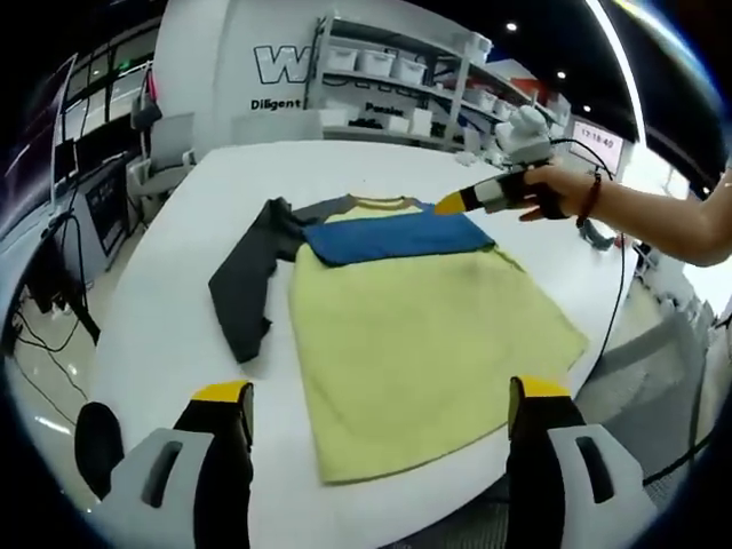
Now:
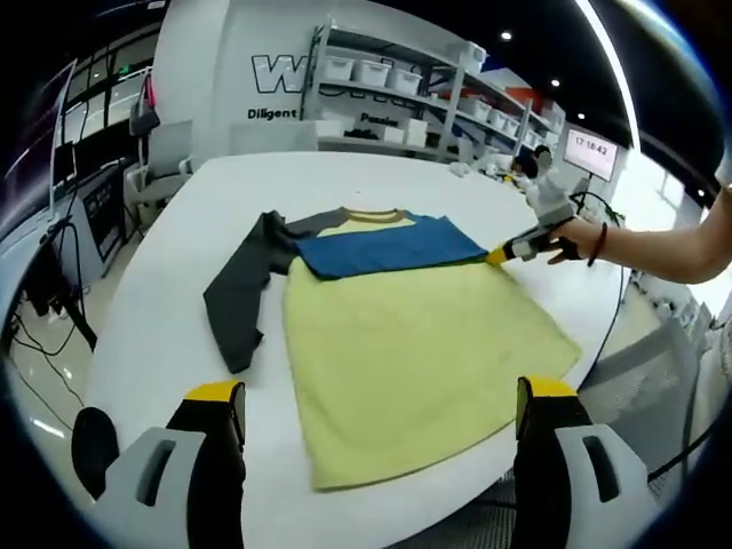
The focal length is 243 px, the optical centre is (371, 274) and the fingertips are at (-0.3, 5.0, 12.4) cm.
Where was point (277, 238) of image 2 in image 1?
[283, 225]
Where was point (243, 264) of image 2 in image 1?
[249, 251]
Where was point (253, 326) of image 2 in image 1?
[260, 314]
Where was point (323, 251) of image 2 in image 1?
[329, 237]
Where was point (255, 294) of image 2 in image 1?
[262, 281]
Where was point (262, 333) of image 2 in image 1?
[269, 321]
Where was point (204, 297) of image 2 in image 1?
[209, 286]
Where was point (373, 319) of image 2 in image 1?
[381, 306]
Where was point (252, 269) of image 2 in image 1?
[258, 256]
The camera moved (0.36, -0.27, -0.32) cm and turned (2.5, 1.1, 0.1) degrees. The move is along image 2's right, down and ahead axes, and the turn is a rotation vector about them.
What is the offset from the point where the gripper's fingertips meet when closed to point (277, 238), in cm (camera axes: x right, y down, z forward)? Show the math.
Same point in image 1: (283, 225)
Lens distortion: small
Without the rotation = (283, 225) rotated by (-2.5, -1.1, -0.1) degrees = (278, 236)
Shift in y = 236 - 238 = -2 px, too small to triangulate
Depth ≈ 33.3 cm
Right of the camera ≈ -13.7 cm
Down from the camera ≈ -5.2 cm
From the fingertips = (right, down, depth) - fingertips = (-13.7, -5.2, 33.3) - (-0.3, 5.0, 12.4) = (-13.4, -10.2, 20.9) cm
If I closed now, would that point be between the fingertips? no
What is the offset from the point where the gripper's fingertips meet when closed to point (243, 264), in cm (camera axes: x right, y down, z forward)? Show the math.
Same point in image 1: (249, 251)
Lens distortion: small
Without the rotation = (249, 251) rotated by (-2.5, -1.1, -0.1) degrees = (243, 262)
Shift in y = 262 - 264 = -2 px, too small to triangulate
Depth ≈ 26.2 cm
Right of the camera ≈ -15.3 cm
Down from the camera ≈ -1.1 cm
From the fingertips = (right, down, depth) - fingertips = (-15.3, -1.1, 26.2) - (-0.3, 5.0, 12.4) = (-15.0, -6.1, 13.8) cm
If I closed now, would that point be between the fingertips? no
